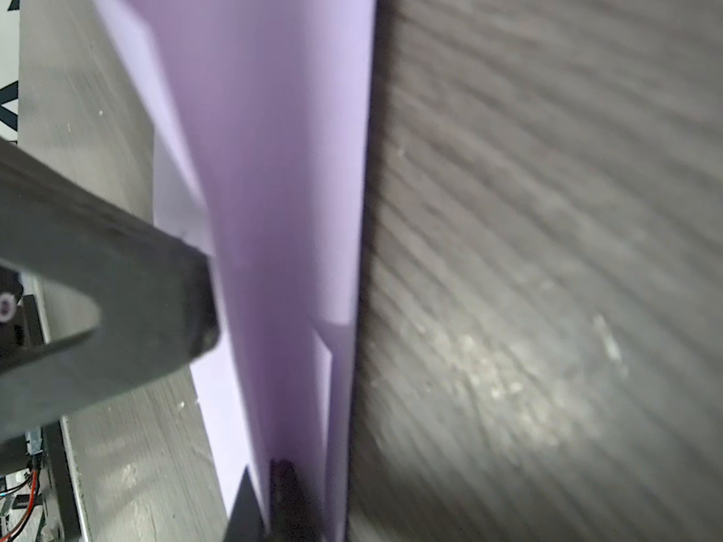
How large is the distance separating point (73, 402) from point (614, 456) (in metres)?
0.072

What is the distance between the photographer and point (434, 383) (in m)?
0.070

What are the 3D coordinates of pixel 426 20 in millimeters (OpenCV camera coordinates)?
(9, -33, 61)

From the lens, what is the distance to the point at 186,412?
0.135 m

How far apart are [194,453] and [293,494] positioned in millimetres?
66

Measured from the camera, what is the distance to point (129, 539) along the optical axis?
0.192 m

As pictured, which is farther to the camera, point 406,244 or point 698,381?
point 406,244

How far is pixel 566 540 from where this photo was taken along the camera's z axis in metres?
0.060

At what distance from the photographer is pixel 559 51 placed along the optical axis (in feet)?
0.171

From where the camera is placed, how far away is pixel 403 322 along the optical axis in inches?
2.86

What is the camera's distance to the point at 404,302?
0.236ft

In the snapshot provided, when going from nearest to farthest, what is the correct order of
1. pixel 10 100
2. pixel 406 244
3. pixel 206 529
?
pixel 406 244, pixel 206 529, pixel 10 100

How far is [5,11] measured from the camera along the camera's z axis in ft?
1.202

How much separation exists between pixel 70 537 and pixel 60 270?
29.1 cm

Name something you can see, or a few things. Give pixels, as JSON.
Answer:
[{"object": "paper", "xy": [275, 103]}]

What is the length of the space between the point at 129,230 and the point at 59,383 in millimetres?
25

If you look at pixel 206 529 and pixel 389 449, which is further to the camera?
pixel 206 529

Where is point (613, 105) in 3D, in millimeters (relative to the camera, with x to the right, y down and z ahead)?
(25, -16, 50)
